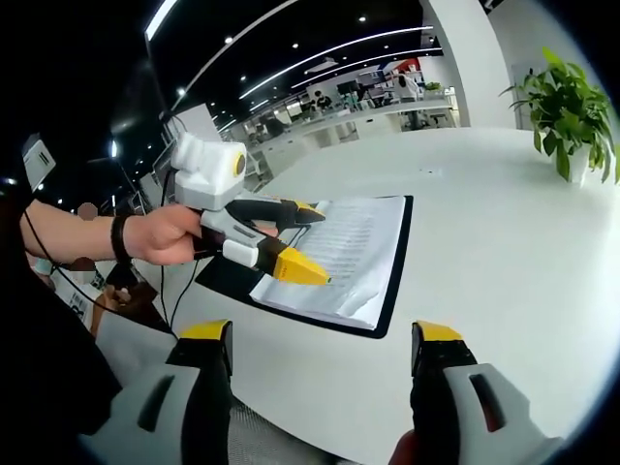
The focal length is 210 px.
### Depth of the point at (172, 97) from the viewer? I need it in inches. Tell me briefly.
In this image, the depth of the point at (172, 97) is roughly 101.8 inches.

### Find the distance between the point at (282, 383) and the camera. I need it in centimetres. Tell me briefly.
The point at (282, 383) lies at roughly 19.6 centimetres from the camera.

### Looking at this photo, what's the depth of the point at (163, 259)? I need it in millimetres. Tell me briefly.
The distance between the lens and the point at (163, 259) is 186 millimetres.

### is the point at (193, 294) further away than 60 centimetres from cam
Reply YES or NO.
NO.

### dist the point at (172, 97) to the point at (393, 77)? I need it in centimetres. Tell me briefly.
A string stretched from the point at (172, 97) to the point at (393, 77) would measure 464.3 centimetres.

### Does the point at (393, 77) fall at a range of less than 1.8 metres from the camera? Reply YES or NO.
NO.

